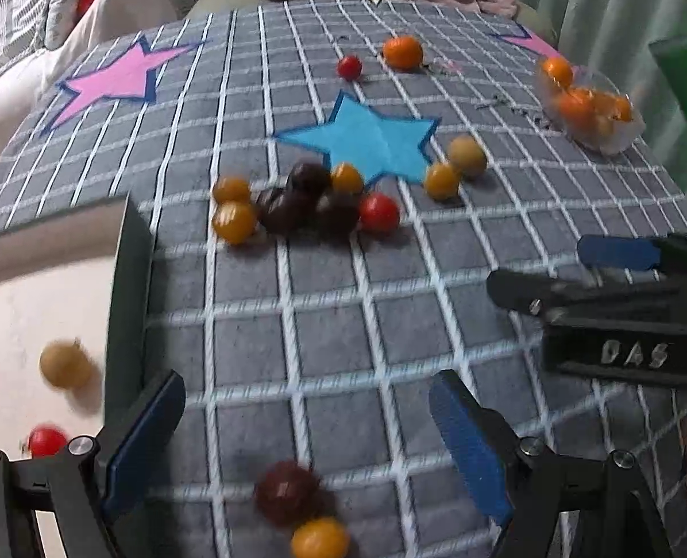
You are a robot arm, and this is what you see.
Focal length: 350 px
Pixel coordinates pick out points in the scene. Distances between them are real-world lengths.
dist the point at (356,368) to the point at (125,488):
0.110 metres
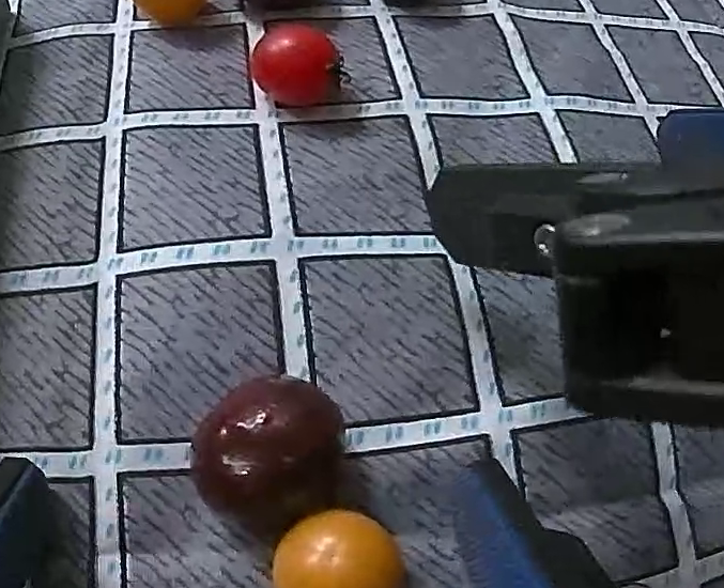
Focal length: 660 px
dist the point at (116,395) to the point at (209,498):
0.033 metres
